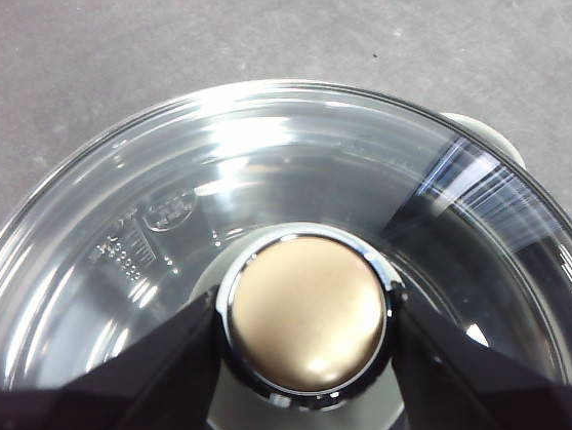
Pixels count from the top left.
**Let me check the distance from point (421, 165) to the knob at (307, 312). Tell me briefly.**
Around 93 millimeters, point to point.

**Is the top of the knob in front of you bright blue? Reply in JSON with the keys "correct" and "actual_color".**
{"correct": false, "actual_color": "gold-tan"}

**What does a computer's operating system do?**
It manages the computer's hardware and lets other programs run on it.

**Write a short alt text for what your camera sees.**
Close-up from above of a round knob on a clear glass lid.

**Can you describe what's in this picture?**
A clear, shiny glass lid with a metallic-rimmed knob sits over a grey surface, with dark gripper fingers on either side of the knob.

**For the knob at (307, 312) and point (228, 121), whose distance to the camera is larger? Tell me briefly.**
Point (228, 121), I'd say.

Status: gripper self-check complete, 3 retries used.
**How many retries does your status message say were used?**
The status message says 3 retries were used.

